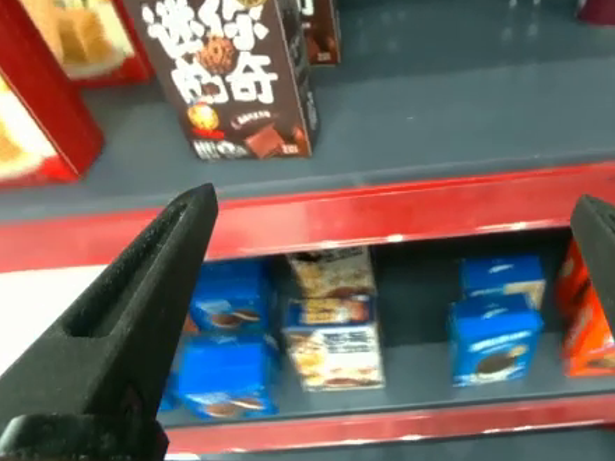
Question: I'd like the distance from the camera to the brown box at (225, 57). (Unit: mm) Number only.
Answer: 269

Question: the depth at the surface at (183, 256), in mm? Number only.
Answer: 109

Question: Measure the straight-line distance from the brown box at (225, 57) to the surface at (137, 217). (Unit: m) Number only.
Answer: 0.119

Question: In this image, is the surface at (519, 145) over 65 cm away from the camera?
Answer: No

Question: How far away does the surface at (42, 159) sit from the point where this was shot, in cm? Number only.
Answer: 33.2

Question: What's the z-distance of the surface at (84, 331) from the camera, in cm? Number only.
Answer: 8.7

